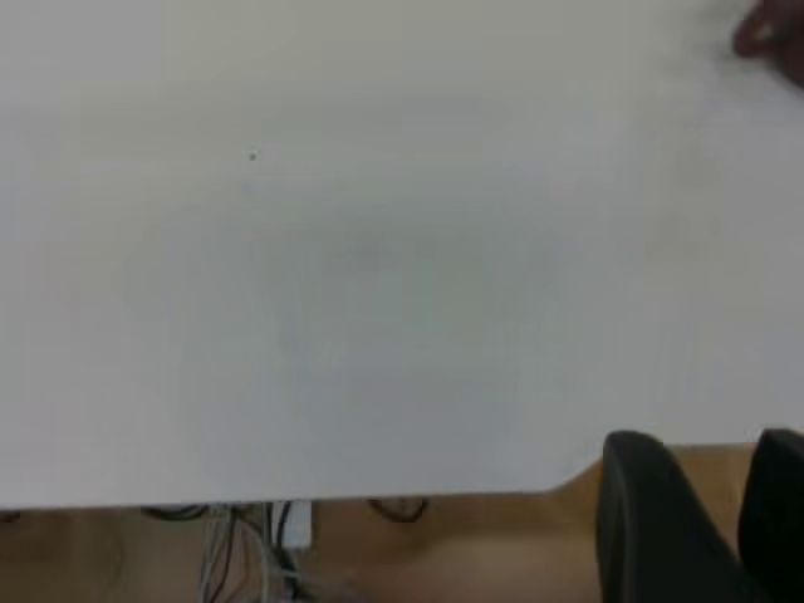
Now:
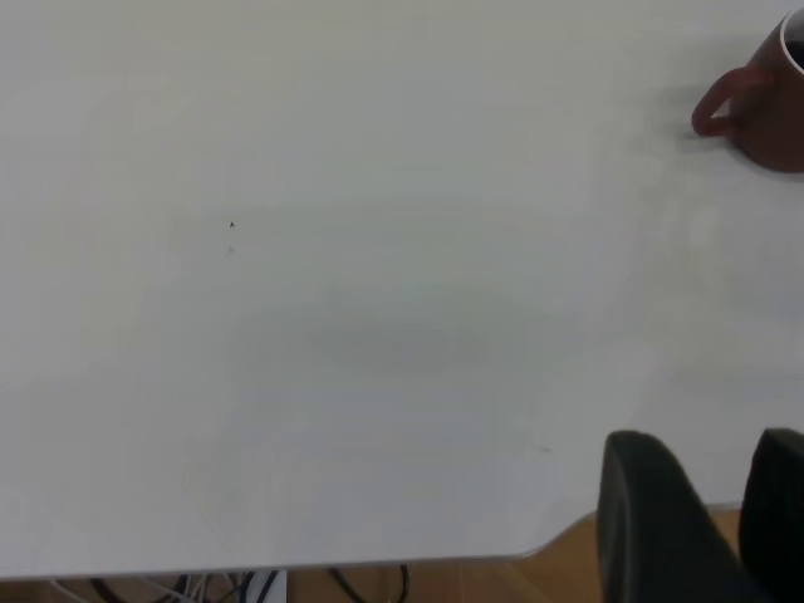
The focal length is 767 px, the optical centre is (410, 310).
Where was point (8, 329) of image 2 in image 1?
[29, 261]
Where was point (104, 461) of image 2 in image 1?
[132, 394]
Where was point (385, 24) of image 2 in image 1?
out of view
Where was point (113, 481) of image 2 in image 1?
[141, 414]
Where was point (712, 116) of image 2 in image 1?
[756, 37]
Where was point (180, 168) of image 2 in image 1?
[194, 92]
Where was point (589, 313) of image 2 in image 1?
[615, 248]
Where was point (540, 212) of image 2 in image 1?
[568, 140]
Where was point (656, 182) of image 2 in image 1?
[690, 107]
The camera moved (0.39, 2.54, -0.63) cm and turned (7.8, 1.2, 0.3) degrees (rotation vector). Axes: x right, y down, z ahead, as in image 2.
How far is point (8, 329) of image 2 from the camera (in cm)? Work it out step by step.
Match in image 1: (29, 261)
Lens distortion: small
Without the rotation = (29, 261) rotated by (-7.8, -1.2, -0.3) degrees = (8, 368)
Parallax in y = 368 - 329 = 39 px
Pixels from centre = 368 - 310 = 58 px
Depth = (focal length * move down - pixels from centre * move ahead) / parallax = (767 * 2.54 - 58 * (-0.63)) / 39 = (1948.18 - (-36.54)) / 39 = 1984.72 / 39 = 50.9 cm
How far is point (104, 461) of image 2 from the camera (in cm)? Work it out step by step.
Match in image 1: (132, 394)
Lens distortion: small
Without the rotation = (132, 394) rotated by (-7.8, -1.2, -0.3) degrees = (107, 505)
Parallax in y = 505 - 461 = 44 px
Pixels from centre = 505 - 310 = 195 px
Depth = (focal length * move down - pixels from centre * move ahead) / parallax = (767 * 2.54 - 195 * (-0.63)) / 44 = (1948.18 - (-122.85)) / 44 = 2071.03 / 44 = 47.1 cm
